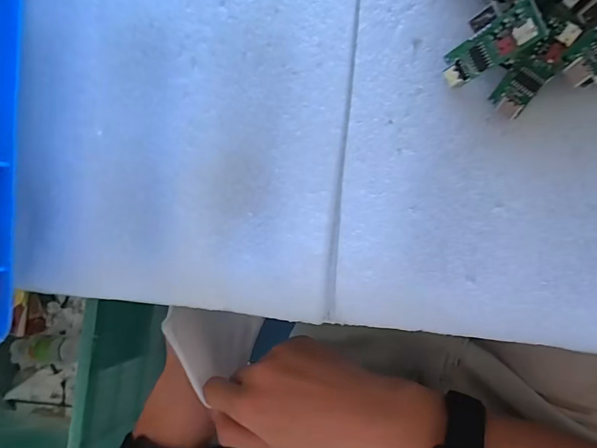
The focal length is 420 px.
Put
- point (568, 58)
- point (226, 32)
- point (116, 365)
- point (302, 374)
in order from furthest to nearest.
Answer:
point (116, 365) → point (302, 374) → point (226, 32) → point (568, 58)

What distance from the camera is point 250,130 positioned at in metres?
0.199

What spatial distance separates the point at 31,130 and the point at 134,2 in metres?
0.080

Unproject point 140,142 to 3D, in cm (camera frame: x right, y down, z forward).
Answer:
(-7.4, -3.8, 21.4)

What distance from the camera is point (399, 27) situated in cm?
18.2

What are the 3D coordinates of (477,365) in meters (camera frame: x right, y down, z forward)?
(0.138, 0.109, 0.304)

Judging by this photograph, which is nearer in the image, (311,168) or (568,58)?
(568,58)

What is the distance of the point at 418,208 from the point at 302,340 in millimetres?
174

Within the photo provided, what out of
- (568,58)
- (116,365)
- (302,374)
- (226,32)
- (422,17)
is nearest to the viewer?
(568,58)

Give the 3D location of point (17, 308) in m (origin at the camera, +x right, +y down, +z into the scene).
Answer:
(-0.612, 0.189, 0.987)

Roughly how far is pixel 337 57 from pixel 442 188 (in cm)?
7.3

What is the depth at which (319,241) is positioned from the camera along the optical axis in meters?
0.184

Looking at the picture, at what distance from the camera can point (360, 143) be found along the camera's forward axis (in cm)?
18.2

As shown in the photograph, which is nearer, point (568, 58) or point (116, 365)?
point (568, 58)

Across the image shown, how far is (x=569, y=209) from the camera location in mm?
159

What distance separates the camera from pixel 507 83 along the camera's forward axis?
0.535 feet

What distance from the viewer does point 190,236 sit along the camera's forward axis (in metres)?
0.212

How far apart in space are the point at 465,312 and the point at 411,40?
0.117m

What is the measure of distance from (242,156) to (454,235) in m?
0.102

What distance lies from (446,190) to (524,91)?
48mm

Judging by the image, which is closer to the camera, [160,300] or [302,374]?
[160,300]

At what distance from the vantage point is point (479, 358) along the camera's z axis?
306 mm

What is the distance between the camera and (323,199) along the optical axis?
0.608ft
